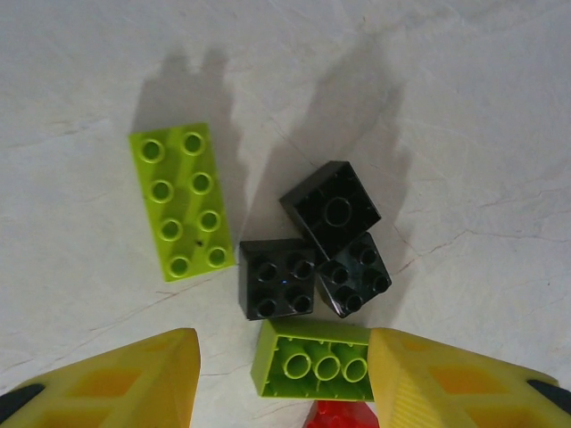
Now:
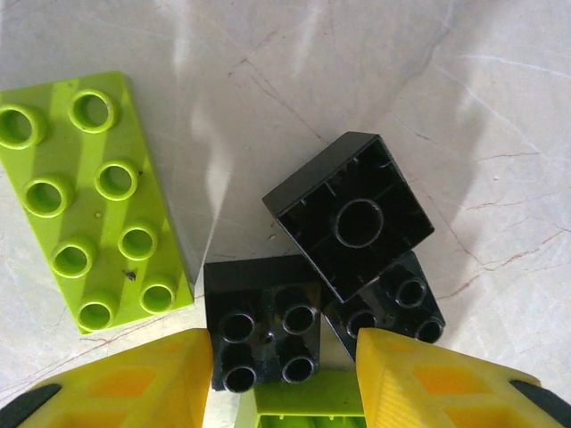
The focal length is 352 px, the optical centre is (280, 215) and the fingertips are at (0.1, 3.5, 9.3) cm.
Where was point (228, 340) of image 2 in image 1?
[261, 280]
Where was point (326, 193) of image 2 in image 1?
[318, 194]
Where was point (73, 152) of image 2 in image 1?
[175, 166]
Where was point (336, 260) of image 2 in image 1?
[325, 235]
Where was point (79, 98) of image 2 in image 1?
[186, 136]
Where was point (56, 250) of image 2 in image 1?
[163, 222]
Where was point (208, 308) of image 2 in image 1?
[249, 261]
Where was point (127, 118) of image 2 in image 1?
[208, 148]
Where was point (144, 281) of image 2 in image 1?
[209, 246]
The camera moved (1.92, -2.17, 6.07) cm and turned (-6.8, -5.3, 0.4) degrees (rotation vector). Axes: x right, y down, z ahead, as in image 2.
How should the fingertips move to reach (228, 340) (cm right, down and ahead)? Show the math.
In image 1: (261, 280)
Lens distortion: small
Without the rotation = (261, 280) rotated by (6.8, 5.3, -0.4) degrees = (294, 237)
Disparity in y = 237 − 340 = -103 px
Pixels from centre = 237 − 215 = 22 px
Depth = (focal length × move down − pixels from centre × move ahead) / disparity = (352 × (-2.17) − 22 × 6.07) / (-103) = (-763.84 − 133.54) / (-103) = -897.38 / (-103) = 8.7 cm
Right of the camera = (x − centre x) × depth / focal length = (228 − 280) × 8.7 / 352 = -1.3 cm
Down from the camera = (y − centre y) × depth / focal length = (340 − 215) × 8.7 / 352 = 3.1 cm
From the fingertips = (right, down, depth) − fingertips = (-1.3, 3.1, 8.7) − (0.1, 3.5, 9.3) = (-1.4, -0.4, -0.6) cm
Between the fingers? yes
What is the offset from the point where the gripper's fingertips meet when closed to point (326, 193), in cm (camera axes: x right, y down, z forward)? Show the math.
In image 1: (318, 194)
Lens distortion: small
Without the rotation = (318, 194) rotated by (6.8, 5.3, -0.4) degrees = (352, 151)
Disparity in y = 151 − 193 = -42 px
Pixels from centre = 151 − 215 = -64 px
Depth = (focal length × move down − pixels from centre × move ahead) / disparity = (352 × (-2.17) − (-64) × 6.07) / (-42) = (-763.84 − (-388.48)) / (-42) = -375.36 / (-42) = 8.9 cm
Right of the camera = (x − centre x) × depth / focal length = (326 − 280) × 8.9 / 352 = 1.2 cm
Down from the camera = (y − centre y) × depth / focal length = (193 − 215) × 8.9 / 352 = -0.6 cm
From the fingertips = (right, down, depth) − fingertips = (1.2, -0.6, 8.9) − (0.1, 3.5, 9.3) = (1.1, -4.1, -0.4) cm
Between the fingers? no
